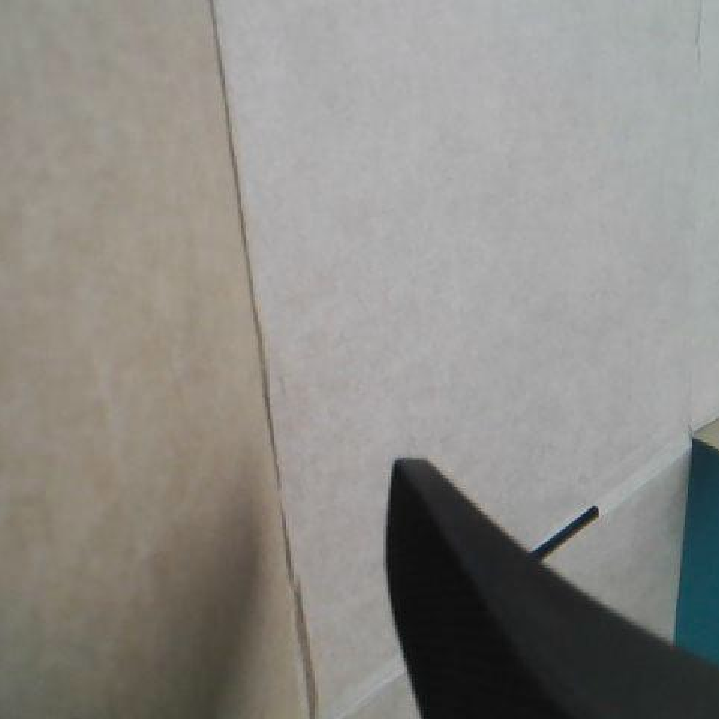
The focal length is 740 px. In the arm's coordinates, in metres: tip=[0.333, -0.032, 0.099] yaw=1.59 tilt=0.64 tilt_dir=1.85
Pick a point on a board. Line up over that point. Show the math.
Board: at (457, 225)
Spot straight below the gripper: (205, 480)
Offset right in the picture: about 0.071 m
Offset up in the picture: about 0.042 m
Picture right, in the arm's axes = (cos(yaw), sin(yaw)) = (cos(1.59), sin(1.59)) = (-0.019, 1.000)
Picture up, in the arm's axes = (-sin(yaw), cos(yaw)) = (-1.000, -0.019)
Move = offset right * picture right + offset up * picture up = 0.071 * (-0.019, 1.000) + 0.042 * (-1.000, -0.019) = (-0.043, 0.070) m
New position = tip + move = (0.333, -0.032) + (-0.043, 0.070) = (0.290, 0.038) m
Distance to move = sqrt((-0.043)^2 + 0.070^2) = 0.082 m
Lined up before moving (within 0.02 m)? 0.082 >= 0.02, so no
